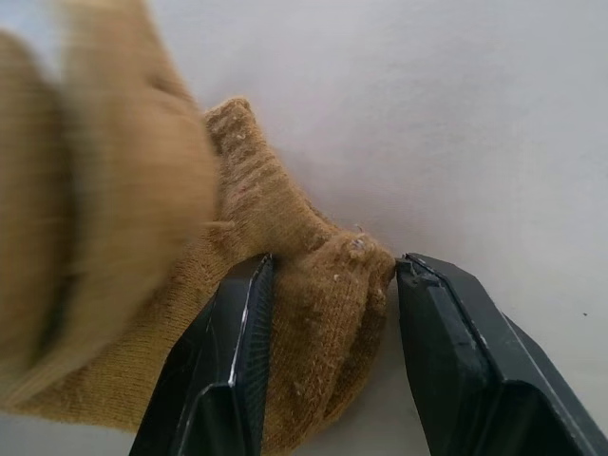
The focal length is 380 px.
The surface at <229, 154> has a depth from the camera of 11.6 cm.
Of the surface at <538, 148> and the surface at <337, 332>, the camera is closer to the surface at <337, 332>.
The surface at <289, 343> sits 8.8 cm from the camera.
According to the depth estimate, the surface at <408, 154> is 12.2 cm from the camera.
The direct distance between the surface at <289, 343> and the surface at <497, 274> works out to 5.7 cm.
